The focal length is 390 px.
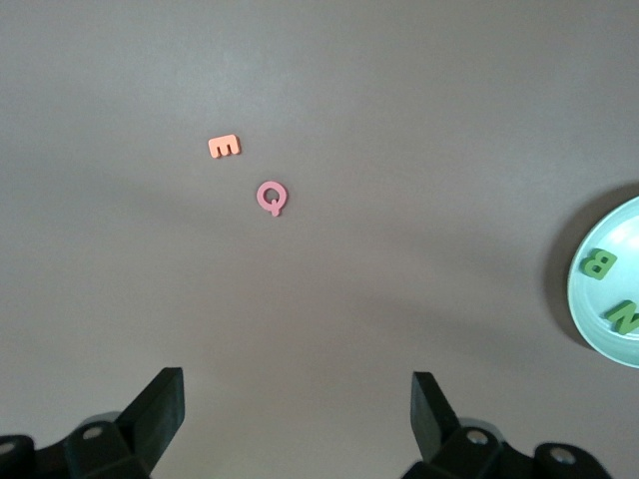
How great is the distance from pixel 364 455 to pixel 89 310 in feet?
1.311

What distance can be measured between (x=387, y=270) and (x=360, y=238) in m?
0.049

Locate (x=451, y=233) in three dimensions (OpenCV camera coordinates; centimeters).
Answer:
(14.3, -1.2, 42.7)

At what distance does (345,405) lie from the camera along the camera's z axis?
486 mm

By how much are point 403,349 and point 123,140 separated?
40.6 cm

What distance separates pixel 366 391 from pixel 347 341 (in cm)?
7.1

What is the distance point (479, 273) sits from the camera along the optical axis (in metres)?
0.434

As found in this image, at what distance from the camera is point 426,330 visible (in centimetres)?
45.4

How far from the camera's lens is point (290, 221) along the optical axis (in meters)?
0.439

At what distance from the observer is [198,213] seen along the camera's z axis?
0.447 m

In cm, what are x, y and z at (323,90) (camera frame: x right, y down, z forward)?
(0.1, -16.2, 40.6)

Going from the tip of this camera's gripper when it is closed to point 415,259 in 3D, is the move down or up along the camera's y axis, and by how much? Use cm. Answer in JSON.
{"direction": "up", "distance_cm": 4.4}

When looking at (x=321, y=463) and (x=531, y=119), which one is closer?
(x=531, y=119)

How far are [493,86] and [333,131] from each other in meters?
0.169

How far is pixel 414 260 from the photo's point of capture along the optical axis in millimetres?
437

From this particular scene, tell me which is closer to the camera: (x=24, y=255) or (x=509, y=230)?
(x=509, y=230)

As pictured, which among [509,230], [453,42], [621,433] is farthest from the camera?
[621,433]

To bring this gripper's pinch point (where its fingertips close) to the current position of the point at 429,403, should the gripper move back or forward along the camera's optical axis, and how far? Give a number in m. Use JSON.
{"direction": "back", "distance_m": 0.040}

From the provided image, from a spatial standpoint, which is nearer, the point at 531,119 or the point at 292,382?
the point at 531,119

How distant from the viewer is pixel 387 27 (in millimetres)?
388

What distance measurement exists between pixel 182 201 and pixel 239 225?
72 mm

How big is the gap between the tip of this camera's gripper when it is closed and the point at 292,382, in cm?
34.1

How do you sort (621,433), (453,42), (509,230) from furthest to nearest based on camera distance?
(621,433) → (509,230) → (453,42)

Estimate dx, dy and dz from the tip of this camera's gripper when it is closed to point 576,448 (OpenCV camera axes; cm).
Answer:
(7.5, -1.0, -6.7)

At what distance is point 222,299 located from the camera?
46.8 centimetres

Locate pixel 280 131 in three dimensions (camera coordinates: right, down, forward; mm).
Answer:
(-46, -122, 419)

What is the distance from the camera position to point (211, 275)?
462 mm
